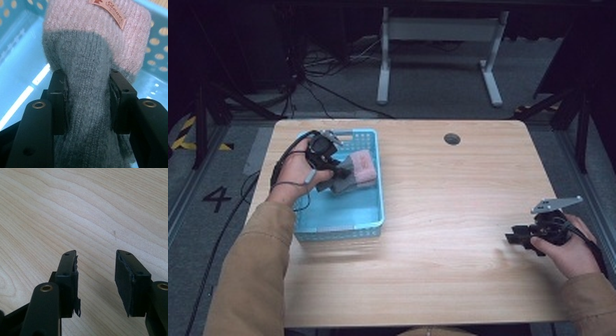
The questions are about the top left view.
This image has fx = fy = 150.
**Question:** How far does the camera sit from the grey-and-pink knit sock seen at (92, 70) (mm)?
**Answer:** Roughly 93 mm from the viewpoint.

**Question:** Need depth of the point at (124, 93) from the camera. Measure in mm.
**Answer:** Maybe 80 mm.

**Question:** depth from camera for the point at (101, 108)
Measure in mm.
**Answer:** Looks like 89 mm.

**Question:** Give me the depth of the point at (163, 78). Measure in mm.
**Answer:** I'd estimate 193 mm.

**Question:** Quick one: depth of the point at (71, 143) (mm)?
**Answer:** Roughly 86 mm from the viewpoint.

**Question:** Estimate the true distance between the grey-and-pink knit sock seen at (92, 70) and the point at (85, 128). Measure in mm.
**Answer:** Roughly 34 mm.

